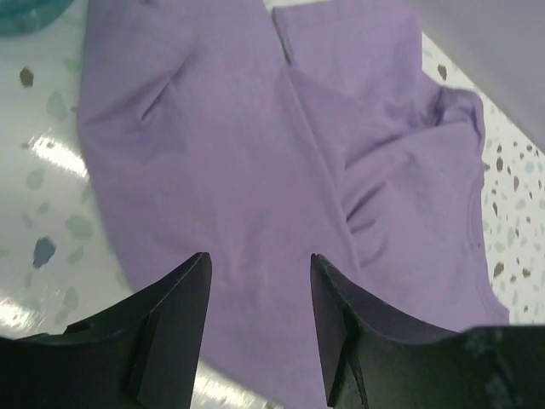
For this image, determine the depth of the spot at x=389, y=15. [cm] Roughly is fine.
Depth: 38 cm.
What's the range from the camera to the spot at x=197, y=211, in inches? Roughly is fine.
I'd say 11 in.
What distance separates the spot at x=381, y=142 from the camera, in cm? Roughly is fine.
The depth is 36 cm.
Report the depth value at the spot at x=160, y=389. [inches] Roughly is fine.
I'd say 3 in.
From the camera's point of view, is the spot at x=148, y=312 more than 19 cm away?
no
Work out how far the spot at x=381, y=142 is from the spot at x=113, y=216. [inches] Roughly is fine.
About 11 in apart.
